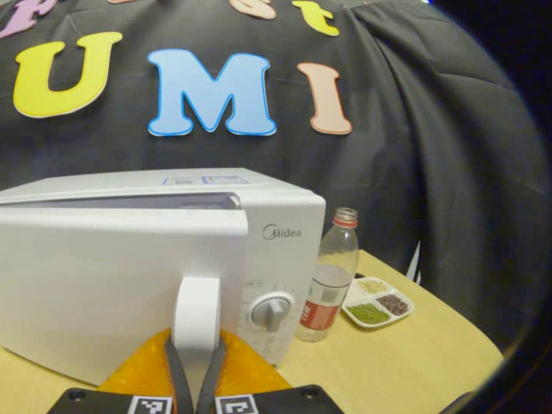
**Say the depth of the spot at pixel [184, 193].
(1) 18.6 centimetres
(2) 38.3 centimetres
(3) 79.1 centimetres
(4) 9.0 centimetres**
(1) 18.6 centimetres

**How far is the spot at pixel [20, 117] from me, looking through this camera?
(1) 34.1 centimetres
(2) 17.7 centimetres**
(1) 34.1 centimetres

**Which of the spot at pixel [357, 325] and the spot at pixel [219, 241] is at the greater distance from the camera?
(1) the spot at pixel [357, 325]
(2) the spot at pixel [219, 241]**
(1) the spot at pixel [357, 325]

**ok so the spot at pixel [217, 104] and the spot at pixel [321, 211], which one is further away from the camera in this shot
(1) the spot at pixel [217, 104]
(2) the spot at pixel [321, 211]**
(1) the spot at pixel [217, 104]

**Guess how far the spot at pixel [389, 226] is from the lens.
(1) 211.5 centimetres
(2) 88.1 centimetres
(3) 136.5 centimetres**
(2) 88.1 centimetres

